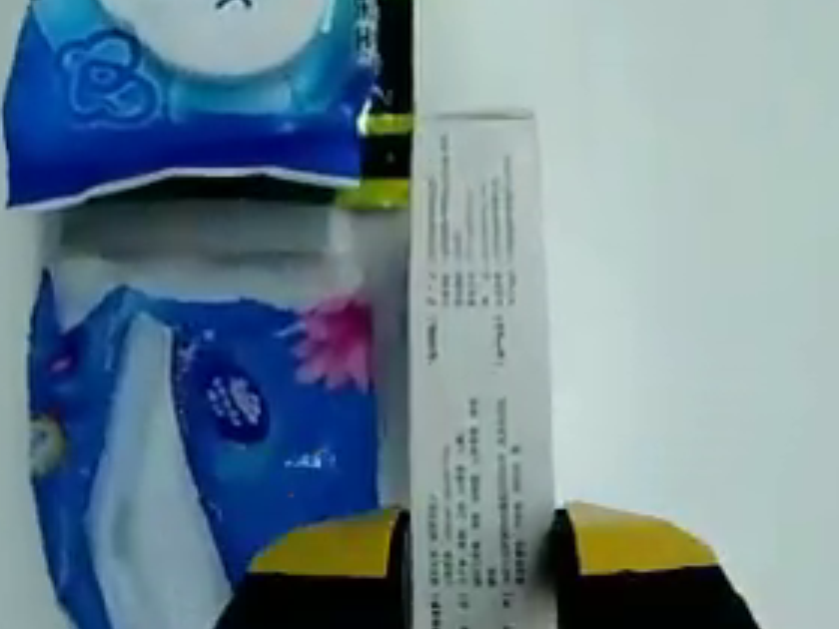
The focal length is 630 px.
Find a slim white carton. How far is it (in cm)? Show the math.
Location: (480, 381)
Opposite edges: (412, 397), (550, 395)
Apparent span = sqrt((550 - 412)^2 + (397 - 395)^2) = 138 px
Physical span ≈ 2.6 cm
Distance = focal length * physical span / apparent span = 630 * 2.6 / 138 = 11.9 cm
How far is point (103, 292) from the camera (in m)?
0.137
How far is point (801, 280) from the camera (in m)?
0.212
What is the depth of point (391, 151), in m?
0.194
